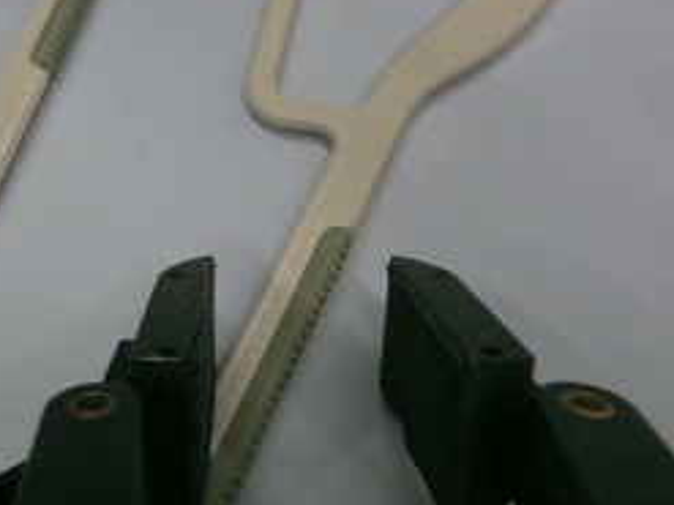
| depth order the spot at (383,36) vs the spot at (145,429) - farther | The spot at (383,36). |
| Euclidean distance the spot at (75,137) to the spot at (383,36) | 74 mm. |
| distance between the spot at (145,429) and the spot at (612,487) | 49 mm. |
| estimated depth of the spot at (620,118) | 139 mm. |
